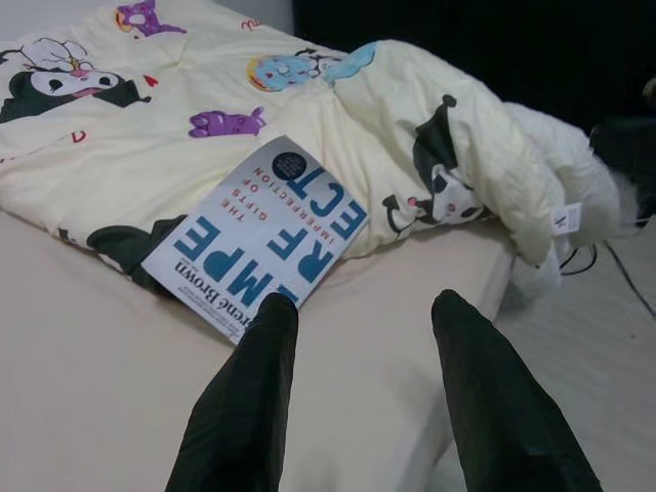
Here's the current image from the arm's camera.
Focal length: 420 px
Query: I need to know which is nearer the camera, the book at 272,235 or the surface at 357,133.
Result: book at 272,235
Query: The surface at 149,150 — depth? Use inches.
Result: 20.5
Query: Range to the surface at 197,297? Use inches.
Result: 15.1
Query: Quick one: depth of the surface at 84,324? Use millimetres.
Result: 421
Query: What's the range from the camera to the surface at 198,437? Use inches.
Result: 2.5
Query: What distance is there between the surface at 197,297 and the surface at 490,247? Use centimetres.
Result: 34.7
